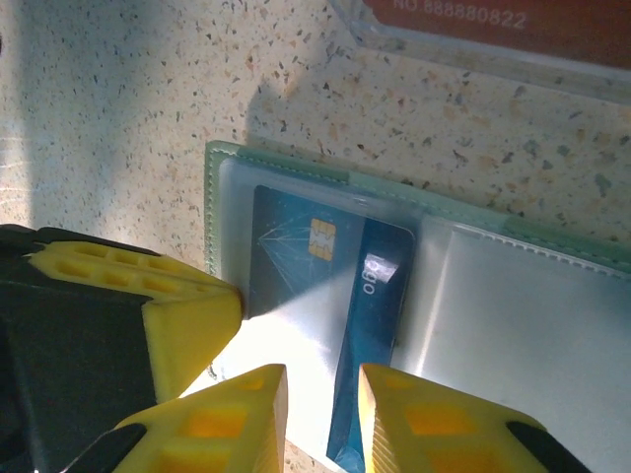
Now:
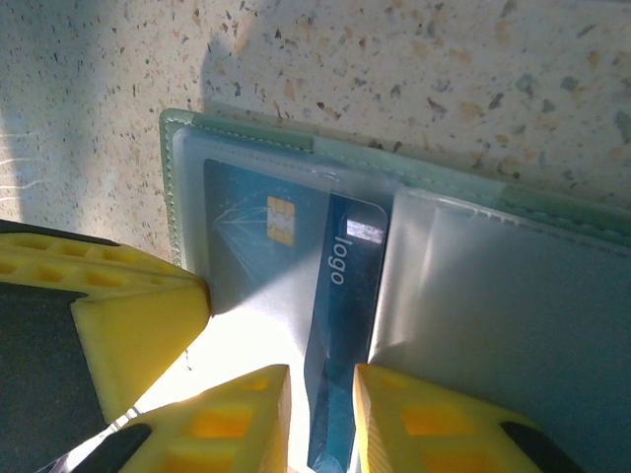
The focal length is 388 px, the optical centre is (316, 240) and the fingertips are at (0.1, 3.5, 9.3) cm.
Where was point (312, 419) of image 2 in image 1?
[336, 411]
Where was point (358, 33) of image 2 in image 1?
[398, 94]
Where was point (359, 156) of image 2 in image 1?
[390, 189]
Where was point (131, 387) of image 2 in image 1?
[180, 381]
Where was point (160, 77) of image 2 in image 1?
[206, 108]
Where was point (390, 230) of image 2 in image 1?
[416, 248]
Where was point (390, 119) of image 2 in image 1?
[421, 163]
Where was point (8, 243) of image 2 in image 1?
[72, 251]
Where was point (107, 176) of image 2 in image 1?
[139, 190]
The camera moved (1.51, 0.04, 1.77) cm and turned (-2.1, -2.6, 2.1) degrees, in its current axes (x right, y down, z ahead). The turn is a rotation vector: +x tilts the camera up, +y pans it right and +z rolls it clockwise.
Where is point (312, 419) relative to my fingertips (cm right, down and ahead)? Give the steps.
In image 1: (336, 411)
Lens distortion: small
Without the rotation = (336, 411) rotated by (2.1, 2.6, -2.1) degrees = (359, 394)
Shift in x = 359 - 312 = 47 px
Pixels from centre = 359 - 316 = 43 px
Depth = (focal length × move right - pixels from centre × move ahead) / shift = (388 × 1.51 - 43 × 1.77) / 47 = (585.88 - 76.11) / 47 = 509.77 / 47 = 10.8 cm
Right of the camera = (x - centre x) × depth / focal length = (312 - 316) × 10.8 / 388 = -0.1 cm
Down from the camera = (y - centre y) × depth / focal length = (419 - 240) × 10.8 / 388 = 5.0 cm
Offset = (right, down, depth) - fingertips = (-0.1, 5.0, 10.8) - (0.1, 3.5, 9.3) = (-0.2, 1.5, 1.5) cm
Is that point where the fingertips would close? no
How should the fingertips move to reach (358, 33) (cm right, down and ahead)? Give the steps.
In image 1: (398, 94)
Lens distortion: small
Without the rotation = (398, 94) rotated by (2.1, 2.6, -2.1) degrees = (412, 73)
Shift in x = 412 - 358 = 54 px
Pixels from centre = 412 - 316 = 96 px
Depth = (focal length × move right - pixels from centre × move ahead) / shift = (388 × 1.51 - 96 × 1.77) / 54 = (585.88 - 169.92) / 54 = 415.96 / 54 = 7.7 cm
Right of the camera = (x - centre x) × depth / focal length = (358 - 316) × 7.7 / 388 = 0.8 cm
Down from the camera = (y - centre y) × depth / focal length = (33 - 240) × 7.7 / 388 = -4.1 cm
Offset = (right, down, depth) - fingertips = (0.8, -4.1, 7.7) - (0.1, 3.5, 9.3) = (0.7, -7.6, -1.6) cm
Is that point where the fingertips would close? no
